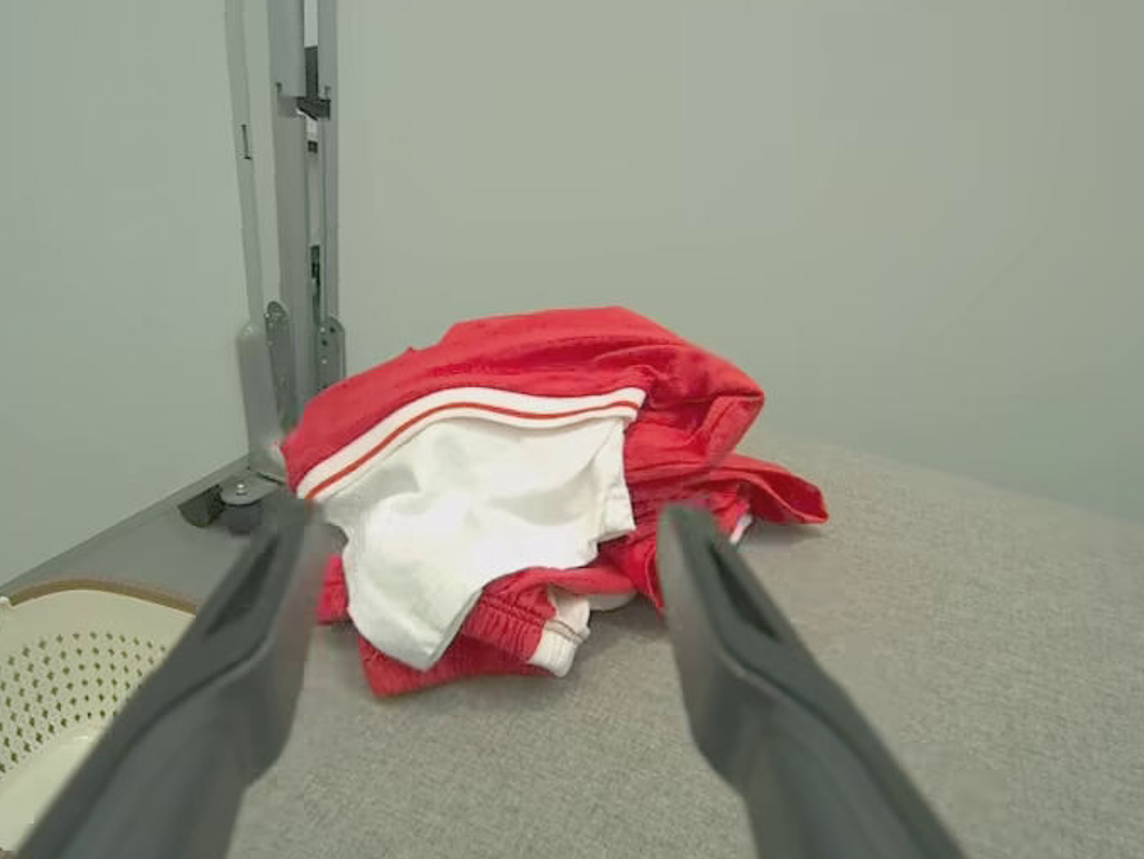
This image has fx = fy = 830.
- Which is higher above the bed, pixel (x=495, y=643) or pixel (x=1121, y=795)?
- Pixel (x=495, y=643) is higher.
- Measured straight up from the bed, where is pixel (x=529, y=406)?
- It's 8.1 cm up.
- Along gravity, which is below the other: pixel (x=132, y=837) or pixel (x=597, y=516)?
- It's pixel (x=597, y=516).
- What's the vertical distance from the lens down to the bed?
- It's 22.9 cm up.
